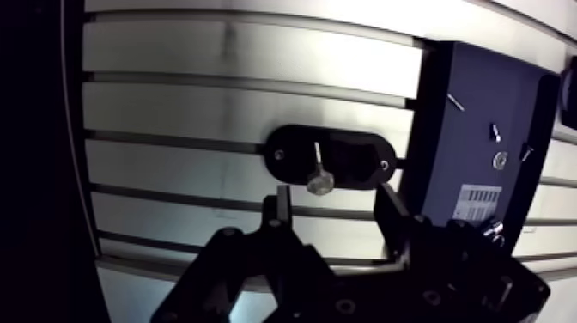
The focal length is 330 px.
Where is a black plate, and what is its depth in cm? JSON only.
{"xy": [361, 163], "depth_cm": 24.5}
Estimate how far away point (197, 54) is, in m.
0.229
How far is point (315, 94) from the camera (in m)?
0.246
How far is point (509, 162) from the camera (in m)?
0.251
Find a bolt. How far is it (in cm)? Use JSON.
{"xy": [319, 172], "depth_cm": 20.7}
